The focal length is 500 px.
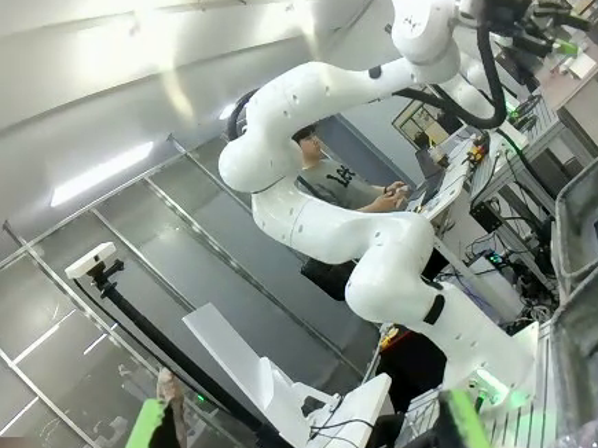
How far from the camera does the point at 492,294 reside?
96.95 inches

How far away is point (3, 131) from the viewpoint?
225.6 cm

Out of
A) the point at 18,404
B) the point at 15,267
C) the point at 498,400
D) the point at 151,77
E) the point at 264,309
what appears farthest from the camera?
the point at 264,309

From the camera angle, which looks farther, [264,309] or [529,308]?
[264,309]

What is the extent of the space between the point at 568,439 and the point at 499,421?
0.547 metres

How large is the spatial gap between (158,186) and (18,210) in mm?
1267

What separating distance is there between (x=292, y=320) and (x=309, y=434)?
264.9cm

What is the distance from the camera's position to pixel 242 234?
411.5 cm

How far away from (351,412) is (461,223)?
1.718 meters

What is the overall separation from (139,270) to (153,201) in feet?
2.139

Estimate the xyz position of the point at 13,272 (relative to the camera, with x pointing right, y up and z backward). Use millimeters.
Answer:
(-1809, -280, -2738)

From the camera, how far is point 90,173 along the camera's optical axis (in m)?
3.277

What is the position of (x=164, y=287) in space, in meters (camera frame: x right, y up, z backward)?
(-0.949, -0.442, -3.352)

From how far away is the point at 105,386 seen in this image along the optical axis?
269.8 cm

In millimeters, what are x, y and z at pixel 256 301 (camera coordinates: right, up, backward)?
(-332, -602, -3780)

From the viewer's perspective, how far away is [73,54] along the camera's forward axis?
91.43 inches

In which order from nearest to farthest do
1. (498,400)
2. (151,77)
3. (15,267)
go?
(498,400) → (15,267) → (151,77)

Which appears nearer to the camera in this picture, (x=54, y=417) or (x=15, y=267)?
(x=54, y=417)

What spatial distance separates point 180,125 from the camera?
13.346 feet

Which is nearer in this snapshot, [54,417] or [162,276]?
[54,417]

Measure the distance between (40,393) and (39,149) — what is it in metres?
1.431

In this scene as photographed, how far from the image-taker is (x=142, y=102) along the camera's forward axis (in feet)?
10.880

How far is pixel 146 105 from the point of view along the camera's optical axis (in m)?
3.386
